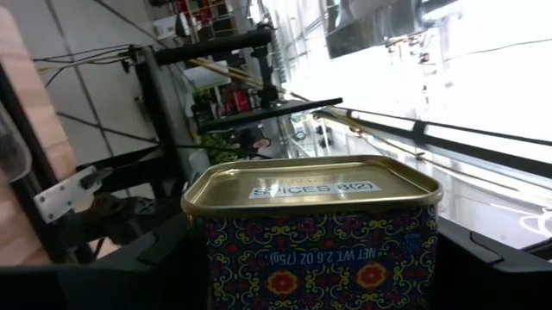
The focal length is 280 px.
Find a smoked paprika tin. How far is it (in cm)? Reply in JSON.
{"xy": [315, 226], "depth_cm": 6.6}
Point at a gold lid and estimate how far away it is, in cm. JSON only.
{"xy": [272, 188], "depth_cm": 8.1}
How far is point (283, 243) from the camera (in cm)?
6.6
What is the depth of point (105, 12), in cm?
321.0
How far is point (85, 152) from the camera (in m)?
2.078
